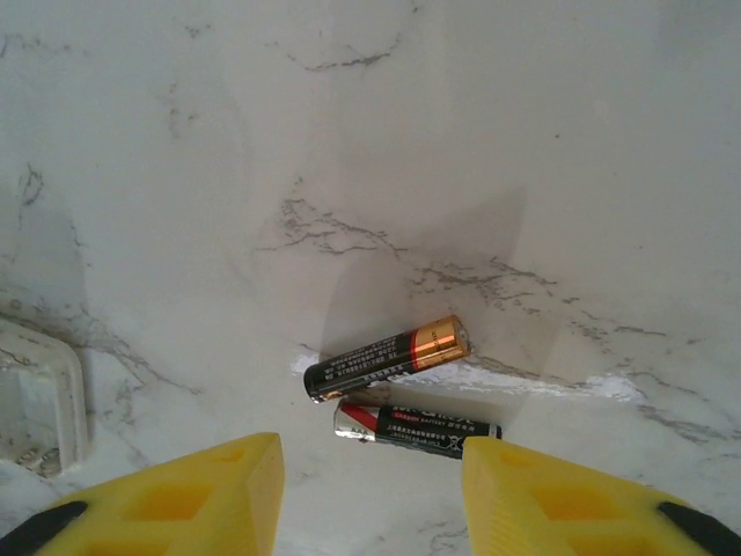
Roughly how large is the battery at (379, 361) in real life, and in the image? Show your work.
Real size ≈ 4.3 cm
Endpoints: (305, 386), (465, 333)
Apparent size = √((465 - 305)² + (386 - 333)²) = 169 px
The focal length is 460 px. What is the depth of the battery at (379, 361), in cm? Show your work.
Depth = focal length · real size / apparent size = 460 · 4.3 / 169 = 11.7 cm
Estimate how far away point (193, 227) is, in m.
0.123
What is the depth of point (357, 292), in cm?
11.5
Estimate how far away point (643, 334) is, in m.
0.099
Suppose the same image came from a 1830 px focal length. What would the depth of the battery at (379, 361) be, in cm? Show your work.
Depth = focal length · real size / apparent size = 1830 · 4.3 / 169 = 46.6 cm
